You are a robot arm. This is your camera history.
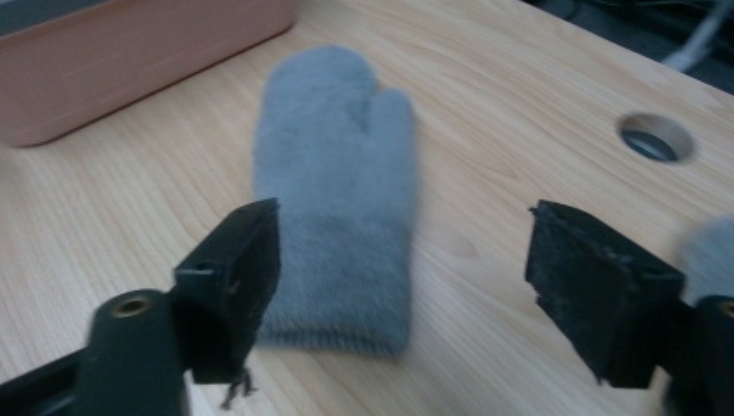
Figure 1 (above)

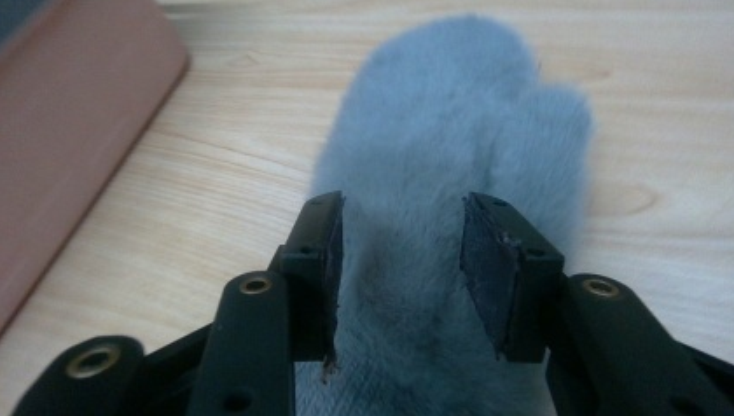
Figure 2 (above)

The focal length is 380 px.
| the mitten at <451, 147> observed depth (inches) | 4.9 |
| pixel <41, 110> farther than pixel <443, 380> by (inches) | 3.1 |
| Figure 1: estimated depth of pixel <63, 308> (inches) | 7.8 |
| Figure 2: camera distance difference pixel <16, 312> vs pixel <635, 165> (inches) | 1.1 |
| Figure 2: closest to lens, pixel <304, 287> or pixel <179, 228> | pixel <304, 287> |
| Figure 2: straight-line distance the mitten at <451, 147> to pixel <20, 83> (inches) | 7.0 |
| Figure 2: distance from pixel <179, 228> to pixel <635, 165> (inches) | 7.9 |
